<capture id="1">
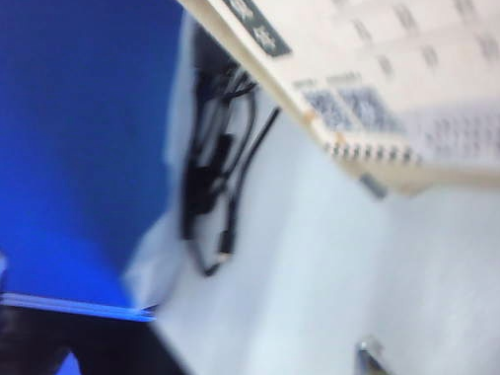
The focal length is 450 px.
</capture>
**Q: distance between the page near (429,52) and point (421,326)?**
10.5 cm.

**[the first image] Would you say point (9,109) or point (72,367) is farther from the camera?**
Point (9,109).

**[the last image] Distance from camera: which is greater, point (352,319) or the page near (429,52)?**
Point (352,319).

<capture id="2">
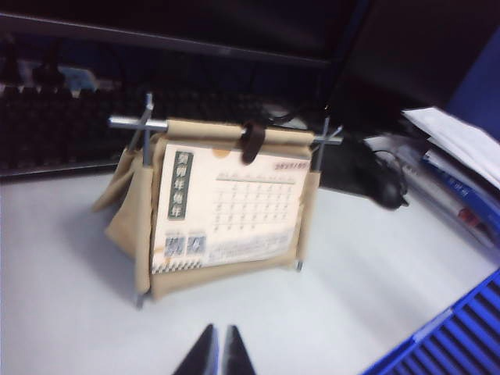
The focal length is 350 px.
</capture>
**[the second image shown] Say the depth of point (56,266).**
31.5 cm.

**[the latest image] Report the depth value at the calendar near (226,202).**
33.4 cm.

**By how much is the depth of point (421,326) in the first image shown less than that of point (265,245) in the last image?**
21.6 cm.

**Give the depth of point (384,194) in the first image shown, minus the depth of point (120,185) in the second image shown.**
-12.3 cm.

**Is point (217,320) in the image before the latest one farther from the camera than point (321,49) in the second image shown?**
Nope.

